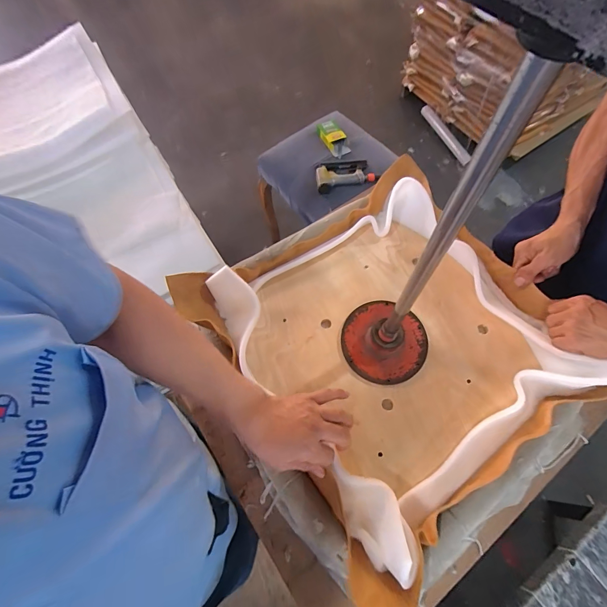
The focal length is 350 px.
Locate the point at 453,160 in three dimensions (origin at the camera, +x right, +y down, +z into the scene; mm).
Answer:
(1015, -966, 2260)

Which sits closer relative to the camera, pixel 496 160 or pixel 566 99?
pixel 496 160

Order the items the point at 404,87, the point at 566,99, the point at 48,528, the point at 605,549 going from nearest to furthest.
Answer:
the point at 48,528 → the point at 605,549 → the point at 566,99 → the point at 404,87

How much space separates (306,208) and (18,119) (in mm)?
996

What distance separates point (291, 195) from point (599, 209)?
1038 mm

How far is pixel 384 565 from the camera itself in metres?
0.438

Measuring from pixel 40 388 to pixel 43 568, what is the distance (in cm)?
9.3

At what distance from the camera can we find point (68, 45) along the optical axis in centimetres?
123.2

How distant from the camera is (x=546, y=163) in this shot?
196.5 centimetres

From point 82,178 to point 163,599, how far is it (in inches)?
46.33

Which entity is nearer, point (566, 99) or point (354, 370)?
point (354, 370)

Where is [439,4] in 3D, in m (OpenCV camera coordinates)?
(0.727, -1.593, 1.741)

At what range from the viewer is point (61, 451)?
0.213 m

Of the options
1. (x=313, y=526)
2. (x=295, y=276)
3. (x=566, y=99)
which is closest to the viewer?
(x=313, y=526)

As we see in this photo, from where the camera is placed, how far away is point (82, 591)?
21.4cm

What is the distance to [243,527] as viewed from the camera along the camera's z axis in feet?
1.836

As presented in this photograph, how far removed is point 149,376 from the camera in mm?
417

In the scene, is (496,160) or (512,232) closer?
(496,160)

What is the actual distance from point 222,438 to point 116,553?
0.360 metres

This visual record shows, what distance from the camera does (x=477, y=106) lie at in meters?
1.897

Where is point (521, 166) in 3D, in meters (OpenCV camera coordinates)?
(1.347, -0.851, 2.055)

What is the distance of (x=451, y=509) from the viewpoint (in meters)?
0.490

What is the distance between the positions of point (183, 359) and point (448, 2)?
91.88 inches
